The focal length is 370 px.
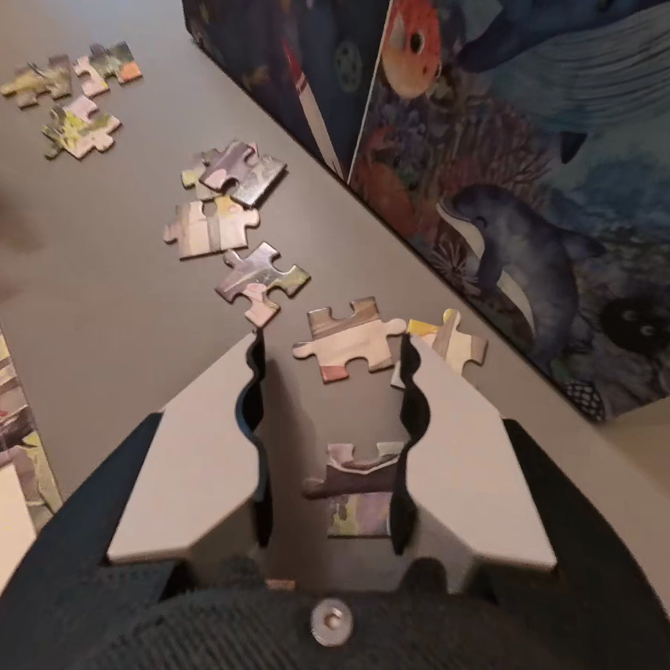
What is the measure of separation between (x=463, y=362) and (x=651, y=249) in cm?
7.0

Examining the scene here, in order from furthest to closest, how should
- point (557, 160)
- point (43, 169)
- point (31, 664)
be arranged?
1. point (43, 169)
2. point (557, 160)
3. point (31, 664)

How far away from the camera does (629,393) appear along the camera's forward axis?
4.91 inches

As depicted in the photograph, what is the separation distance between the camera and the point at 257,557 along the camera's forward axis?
0.131m

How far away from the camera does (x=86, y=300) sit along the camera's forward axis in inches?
6.96

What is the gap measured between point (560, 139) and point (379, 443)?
0.376 feet

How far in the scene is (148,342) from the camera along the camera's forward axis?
0.167 m

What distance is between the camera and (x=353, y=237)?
0.595 feet

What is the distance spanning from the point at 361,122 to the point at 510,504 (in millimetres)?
157

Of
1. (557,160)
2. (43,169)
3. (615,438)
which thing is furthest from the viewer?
(43,169)

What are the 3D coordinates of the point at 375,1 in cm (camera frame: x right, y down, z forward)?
(1.3, -11.2, 13.7)

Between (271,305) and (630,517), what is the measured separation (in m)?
0.163

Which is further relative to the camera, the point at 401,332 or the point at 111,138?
the point at 111,138

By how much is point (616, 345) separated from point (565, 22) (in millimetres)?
91

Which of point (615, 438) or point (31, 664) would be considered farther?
point (615, 438)

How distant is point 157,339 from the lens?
0.167 meters

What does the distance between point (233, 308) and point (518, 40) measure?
13.4cm

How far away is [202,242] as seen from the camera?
0.184 m

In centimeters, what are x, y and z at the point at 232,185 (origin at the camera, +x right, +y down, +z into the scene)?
(-5.4, -7.5, 19.8)

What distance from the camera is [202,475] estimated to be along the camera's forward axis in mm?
73

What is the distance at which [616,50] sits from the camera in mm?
94

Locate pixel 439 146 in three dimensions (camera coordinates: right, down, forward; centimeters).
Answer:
(3.8, -6.8, 14.2)

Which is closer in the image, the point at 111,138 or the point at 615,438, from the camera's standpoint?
the point at 615,438
